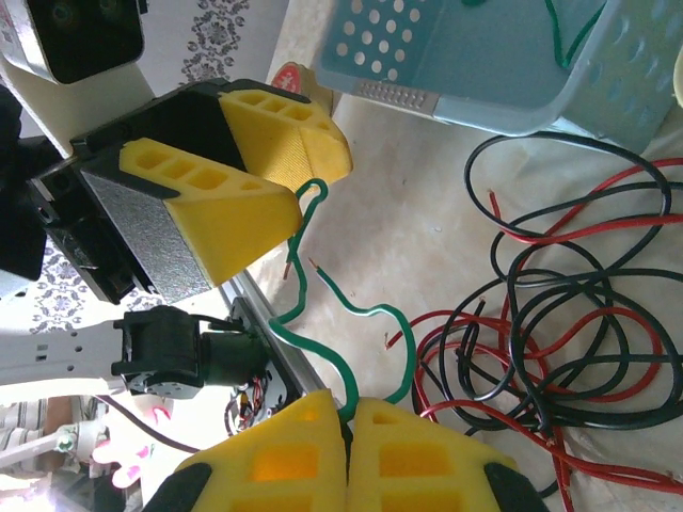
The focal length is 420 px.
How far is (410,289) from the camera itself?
311 mm

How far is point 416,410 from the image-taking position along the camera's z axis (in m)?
0.28

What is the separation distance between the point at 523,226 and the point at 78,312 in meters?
0.67

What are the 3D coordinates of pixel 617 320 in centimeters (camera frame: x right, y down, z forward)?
(12.8, 2.8, 19.2)

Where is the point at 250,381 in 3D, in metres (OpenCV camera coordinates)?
(-0.104, 0.138, 0.479)

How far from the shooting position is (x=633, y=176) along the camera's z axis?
7.79 inches

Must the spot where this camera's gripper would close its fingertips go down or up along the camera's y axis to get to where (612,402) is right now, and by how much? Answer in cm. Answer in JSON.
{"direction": "down", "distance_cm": 3.0}

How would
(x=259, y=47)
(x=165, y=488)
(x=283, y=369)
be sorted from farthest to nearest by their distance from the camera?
(x=259, y=47) → (x=283, y=369) → (x=165, y=488)

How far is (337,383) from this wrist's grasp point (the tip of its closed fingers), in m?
0.28

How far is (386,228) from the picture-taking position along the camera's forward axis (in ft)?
1.12

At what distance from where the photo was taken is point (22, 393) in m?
0.37

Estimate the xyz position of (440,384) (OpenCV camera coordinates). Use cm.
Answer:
(6.3, 7.9, 26.7)

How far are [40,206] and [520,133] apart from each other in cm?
18.2

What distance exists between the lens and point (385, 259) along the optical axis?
0.34 m

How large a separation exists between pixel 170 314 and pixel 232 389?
172 mm

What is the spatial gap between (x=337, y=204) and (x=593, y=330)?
257 millimetres

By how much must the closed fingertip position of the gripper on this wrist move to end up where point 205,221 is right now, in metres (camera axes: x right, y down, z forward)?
(-0.043, -0.047, 0.036)

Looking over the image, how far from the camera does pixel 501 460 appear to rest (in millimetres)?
65

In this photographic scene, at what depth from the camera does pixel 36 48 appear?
13.6cm

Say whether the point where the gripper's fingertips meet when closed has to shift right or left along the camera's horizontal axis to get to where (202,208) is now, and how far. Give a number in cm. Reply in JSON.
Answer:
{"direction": "left", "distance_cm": 4.3}

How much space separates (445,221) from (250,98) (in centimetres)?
16.2

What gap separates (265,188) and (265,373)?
369 millimetres

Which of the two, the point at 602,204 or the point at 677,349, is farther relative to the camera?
the point at 602,204

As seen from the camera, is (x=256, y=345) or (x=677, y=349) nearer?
(x=677, y=349)

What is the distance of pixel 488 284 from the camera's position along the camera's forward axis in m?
0.24

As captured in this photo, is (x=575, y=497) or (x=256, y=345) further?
(x=256, y=345)

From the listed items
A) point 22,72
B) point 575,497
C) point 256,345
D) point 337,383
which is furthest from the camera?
point 256,345
